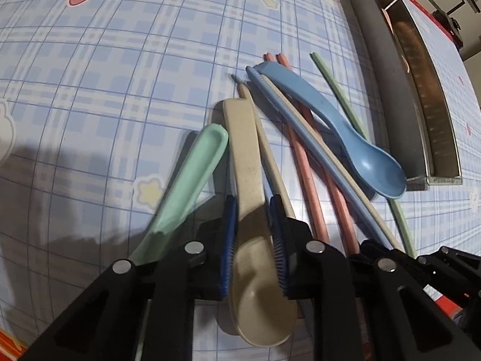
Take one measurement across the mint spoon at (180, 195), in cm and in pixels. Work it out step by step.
Actual span ≈ 1.8 cm
Edges: (167, 188), (196, 205)
Span in pixels = √((196 − 167)² + (205 − 188)²) = 34 px
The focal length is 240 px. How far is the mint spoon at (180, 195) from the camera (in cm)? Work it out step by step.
Depth = focal length × actual span ÷ span in pixels = 240 × 1.8 ÷ 34 = 12.7 cm
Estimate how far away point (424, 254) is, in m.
0.18
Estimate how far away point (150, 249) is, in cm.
10.2
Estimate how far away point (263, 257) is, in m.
0.11
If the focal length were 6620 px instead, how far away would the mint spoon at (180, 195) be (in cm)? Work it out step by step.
Depth = focal length × actual span ÷ span in pixels = 6620 × 1.8 ÷ 34 = 350.5 cm
